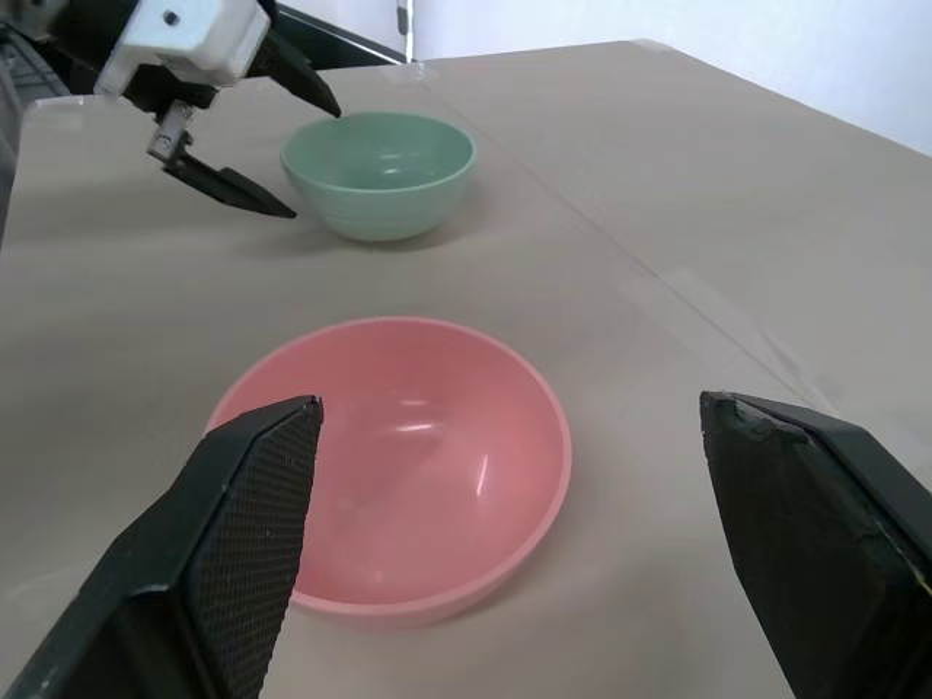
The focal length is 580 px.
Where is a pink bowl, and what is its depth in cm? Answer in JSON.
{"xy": [441, 479], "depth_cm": 26.2}
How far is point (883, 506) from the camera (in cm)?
6.2
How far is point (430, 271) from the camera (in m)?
0.38
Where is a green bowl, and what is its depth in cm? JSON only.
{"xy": [383, 175], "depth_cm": 43.2}
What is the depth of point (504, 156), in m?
0.52
